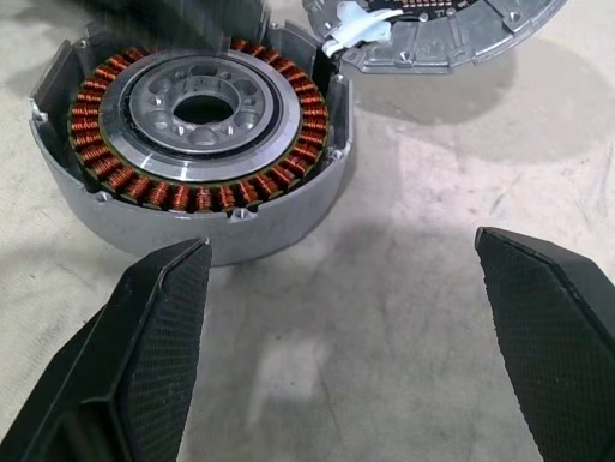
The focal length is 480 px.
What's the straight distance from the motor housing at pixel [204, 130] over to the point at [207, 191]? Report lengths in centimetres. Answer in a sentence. The Euclidean distance from the motor housing at pixel [204, 130] to the point at [207, 191] measures 1.7 cm.
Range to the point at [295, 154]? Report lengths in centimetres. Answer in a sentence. The estimated depth of the point at [295, 154] from the camera is 11.5 cm.
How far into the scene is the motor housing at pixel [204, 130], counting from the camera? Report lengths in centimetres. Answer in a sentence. The estimated depth of the motor housing at pixel [204, 130] from the camera is 11.2 cm.
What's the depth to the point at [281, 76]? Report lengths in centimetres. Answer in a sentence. The camera is separated from the point at [281, 76] by 12.5 cm.
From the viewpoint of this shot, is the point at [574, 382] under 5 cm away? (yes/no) No.
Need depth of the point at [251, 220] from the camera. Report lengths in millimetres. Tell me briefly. The point at [251, 220] is at a depth of 97 mm.
